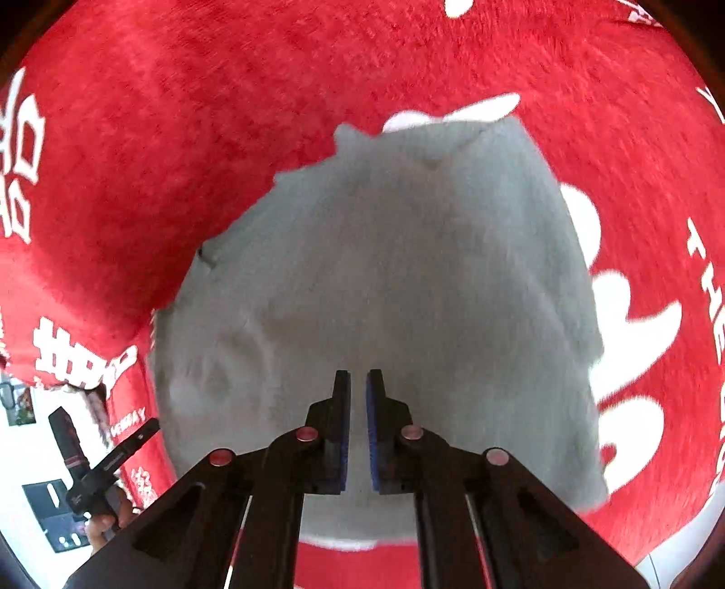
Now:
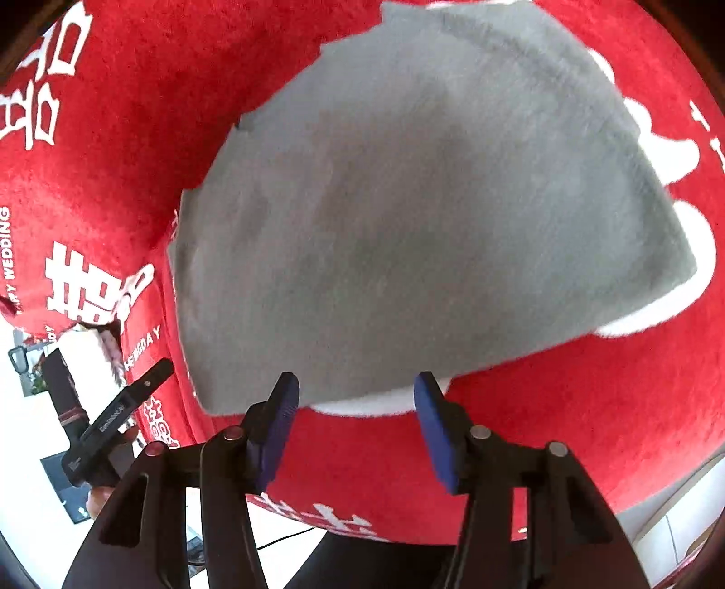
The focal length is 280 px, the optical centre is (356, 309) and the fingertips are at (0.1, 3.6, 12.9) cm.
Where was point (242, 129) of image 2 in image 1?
[205, 260]
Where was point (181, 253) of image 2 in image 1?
[159, 371]
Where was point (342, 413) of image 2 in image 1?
[307, 541]
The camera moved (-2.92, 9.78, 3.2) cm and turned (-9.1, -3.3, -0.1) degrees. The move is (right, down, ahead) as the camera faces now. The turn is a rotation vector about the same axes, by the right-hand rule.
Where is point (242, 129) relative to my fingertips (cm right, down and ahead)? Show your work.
In image 1: (205, 260)
Lens distortion: too large to triangulate
Estimated depth: about 21.8 cm
Right of the camera: about -11.3 cm
Down from the camera: about -17.9 cm
From the fingertips = (right, down, depth) - fingertips = (-11.3, -17.9, 21.8) - (0.1, 3.6, 12.9) = (-11.4, -21.5, 8.9) cm
Is that point where the fingertips would close? no
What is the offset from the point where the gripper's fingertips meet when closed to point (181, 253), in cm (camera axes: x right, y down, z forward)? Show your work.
In image 1: (159, 371)
Lens distortion: too large to triangulate
Estimated depth: about 24.6 cm
Right of the camera: about -18.4 cm
Down from the camera: about -5.8 cm
From the fingertips = (right, down, depth) - fingertips = (-18.4, -5.8, 24.6) - (0.1, 3.6, 12.9) = (-18.5, -9.4, 11.7) cm
Is that point where the fingertips would close? no
